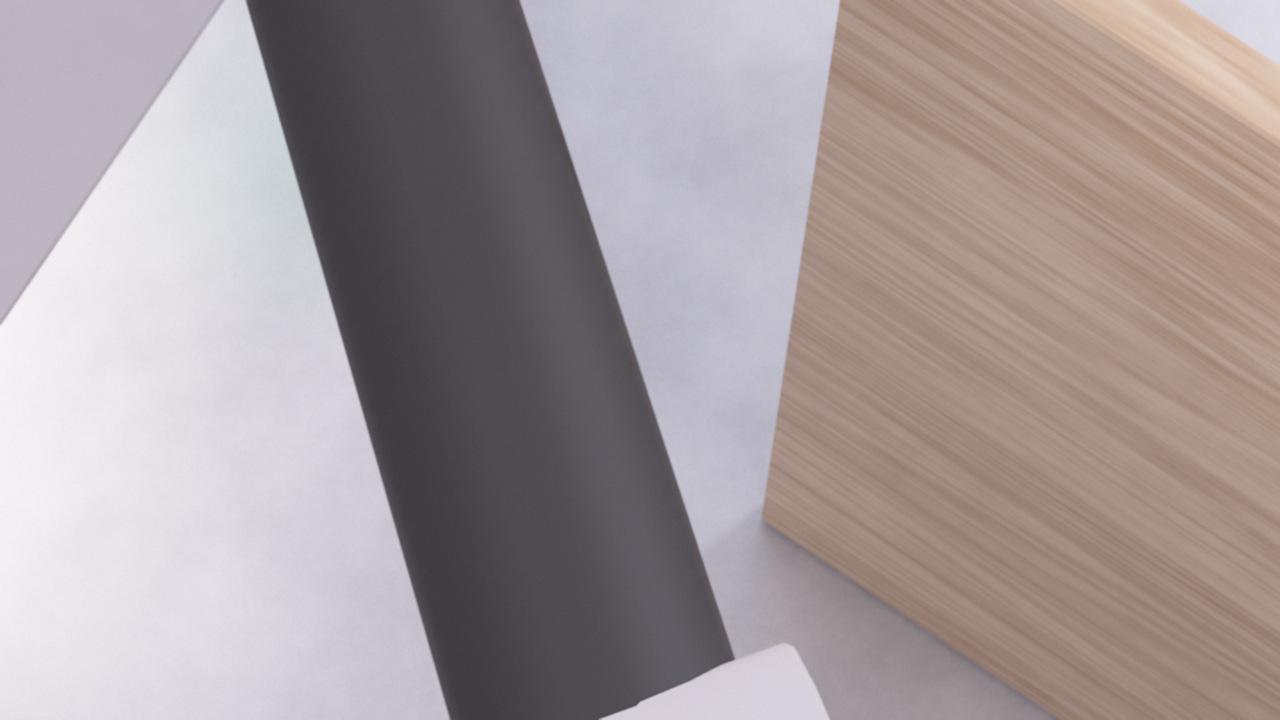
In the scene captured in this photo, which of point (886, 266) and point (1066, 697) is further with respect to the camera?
point (1066, 697)

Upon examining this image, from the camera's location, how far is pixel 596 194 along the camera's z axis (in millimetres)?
1612

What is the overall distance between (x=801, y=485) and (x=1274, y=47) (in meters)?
0.257

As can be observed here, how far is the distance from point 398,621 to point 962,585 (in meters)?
0.208

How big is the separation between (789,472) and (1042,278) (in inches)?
15.04

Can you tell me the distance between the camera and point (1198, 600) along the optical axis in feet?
4.266

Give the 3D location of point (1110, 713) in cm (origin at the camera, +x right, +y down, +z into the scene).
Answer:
(14.9, 11.2, 150.9)

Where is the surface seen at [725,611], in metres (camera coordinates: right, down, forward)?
(0.028, 0.084, 1.580)

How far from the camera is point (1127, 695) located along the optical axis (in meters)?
1.469

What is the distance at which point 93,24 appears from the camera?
234.2cm

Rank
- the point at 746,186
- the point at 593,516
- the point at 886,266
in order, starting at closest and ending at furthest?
1. the point at 593,516
2. the point at 886,266
3. the point at 746,186

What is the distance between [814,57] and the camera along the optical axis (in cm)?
162.4

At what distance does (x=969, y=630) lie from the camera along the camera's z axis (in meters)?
1.532

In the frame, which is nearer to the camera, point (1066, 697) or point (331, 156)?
point (331, 156)

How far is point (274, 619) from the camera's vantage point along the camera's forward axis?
1.579 metres

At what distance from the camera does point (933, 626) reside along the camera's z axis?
156.3cm

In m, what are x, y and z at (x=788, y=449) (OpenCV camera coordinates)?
(0.046, 0.027, 1.459)

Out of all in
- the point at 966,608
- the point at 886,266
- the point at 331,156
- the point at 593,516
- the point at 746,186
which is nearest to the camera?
the point at 593,516

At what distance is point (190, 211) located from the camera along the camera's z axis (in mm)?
1611

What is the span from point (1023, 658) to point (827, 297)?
0.957ft

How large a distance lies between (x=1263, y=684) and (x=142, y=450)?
0.429 meters

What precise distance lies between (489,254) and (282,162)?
701mm
